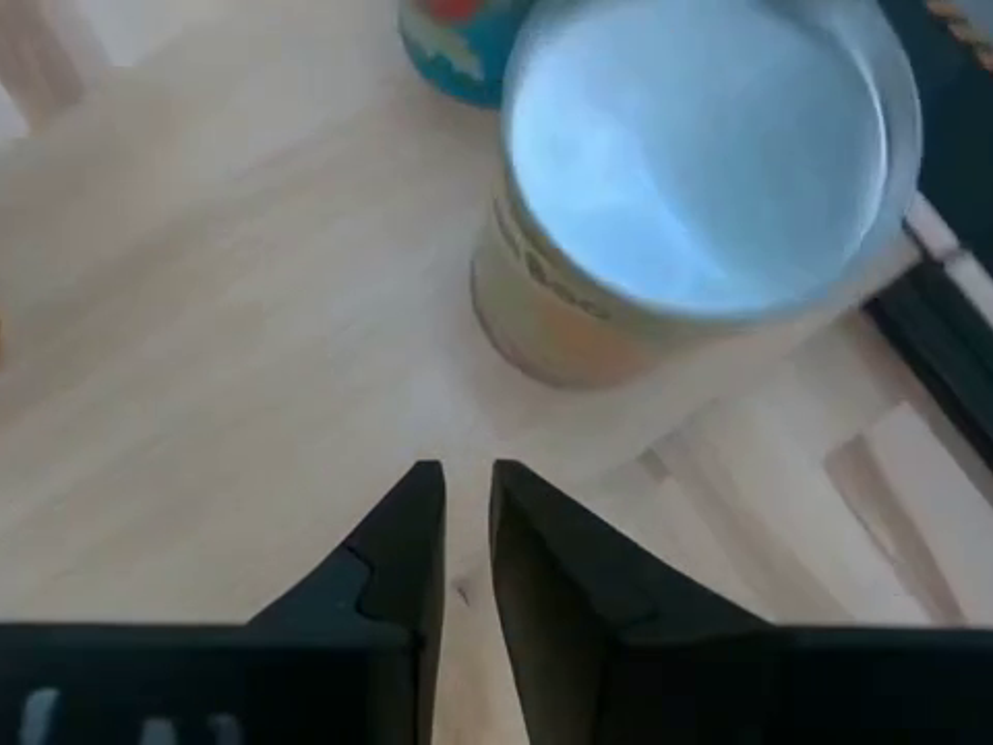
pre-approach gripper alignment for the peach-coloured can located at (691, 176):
right by 37 mm; up by 48 mm
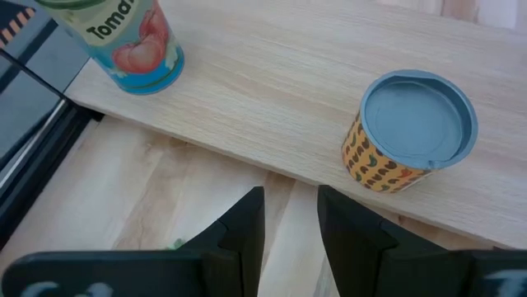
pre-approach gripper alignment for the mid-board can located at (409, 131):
right by 75 mm; up by 13 mm
